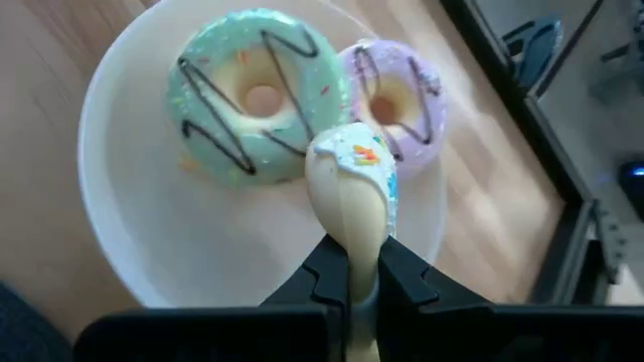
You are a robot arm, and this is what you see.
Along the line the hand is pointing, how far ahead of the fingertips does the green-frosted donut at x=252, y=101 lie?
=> Approximately 5.3 cm.
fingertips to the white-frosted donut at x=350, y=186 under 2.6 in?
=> Yes.
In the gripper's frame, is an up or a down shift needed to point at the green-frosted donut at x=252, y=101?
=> Up.
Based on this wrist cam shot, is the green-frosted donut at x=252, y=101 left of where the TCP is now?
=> Yes.
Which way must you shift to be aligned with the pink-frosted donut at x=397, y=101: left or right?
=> Right.
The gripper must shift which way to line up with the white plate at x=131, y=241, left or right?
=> Left.
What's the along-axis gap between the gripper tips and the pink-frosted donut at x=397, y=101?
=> Approximately 9.9 cm.
